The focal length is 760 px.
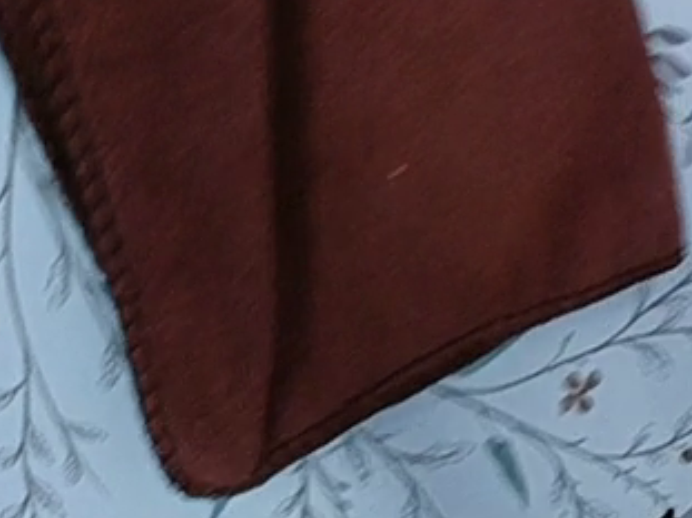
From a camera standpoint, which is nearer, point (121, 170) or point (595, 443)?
point (121, 170)

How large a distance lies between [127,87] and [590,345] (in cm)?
13.5

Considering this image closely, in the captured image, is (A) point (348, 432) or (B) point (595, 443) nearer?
(A) point (348, 432)

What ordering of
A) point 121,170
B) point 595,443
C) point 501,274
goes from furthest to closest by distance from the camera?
point 595,443, point 501,274, point 121,170

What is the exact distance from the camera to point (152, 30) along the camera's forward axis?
137 mm

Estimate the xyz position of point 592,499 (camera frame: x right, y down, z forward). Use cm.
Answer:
(7.3, 7.3, 21.3)

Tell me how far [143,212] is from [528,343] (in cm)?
10.2

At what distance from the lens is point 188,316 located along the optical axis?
0.495 feet

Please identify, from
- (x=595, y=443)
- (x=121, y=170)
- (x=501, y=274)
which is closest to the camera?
(x=121, y=170)

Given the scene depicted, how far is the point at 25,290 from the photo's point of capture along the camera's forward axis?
0.490ft

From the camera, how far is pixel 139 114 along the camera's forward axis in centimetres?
14.1

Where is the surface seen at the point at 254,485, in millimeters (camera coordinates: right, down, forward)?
(-21, 52, 167)

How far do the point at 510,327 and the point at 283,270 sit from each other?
5.6 cm

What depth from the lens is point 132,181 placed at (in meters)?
0.143

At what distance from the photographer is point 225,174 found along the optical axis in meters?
0.145

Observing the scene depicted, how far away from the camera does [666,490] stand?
0.732 feet

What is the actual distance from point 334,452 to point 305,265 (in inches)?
2.01

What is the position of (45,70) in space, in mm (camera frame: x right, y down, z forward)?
(-59, -35, 136)

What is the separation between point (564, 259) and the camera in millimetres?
174

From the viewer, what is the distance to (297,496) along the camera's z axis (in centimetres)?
18.1

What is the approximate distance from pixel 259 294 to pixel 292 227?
0.052 ft

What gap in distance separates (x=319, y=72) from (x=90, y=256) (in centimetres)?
6.1
